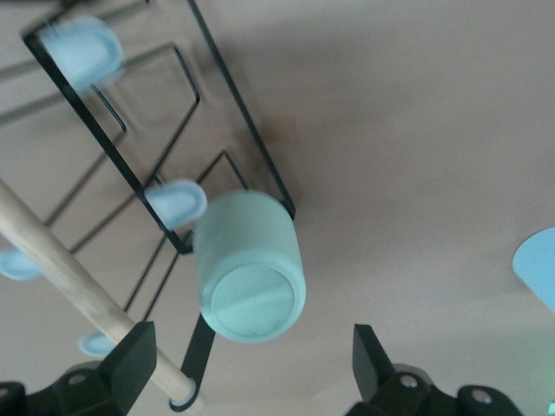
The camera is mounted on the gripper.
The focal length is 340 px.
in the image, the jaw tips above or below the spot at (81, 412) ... above
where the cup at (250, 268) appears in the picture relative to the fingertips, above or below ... above
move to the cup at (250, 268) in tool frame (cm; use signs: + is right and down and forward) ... (-1, -2, 4)
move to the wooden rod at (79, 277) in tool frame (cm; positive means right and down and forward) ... (-8, -3, -1)
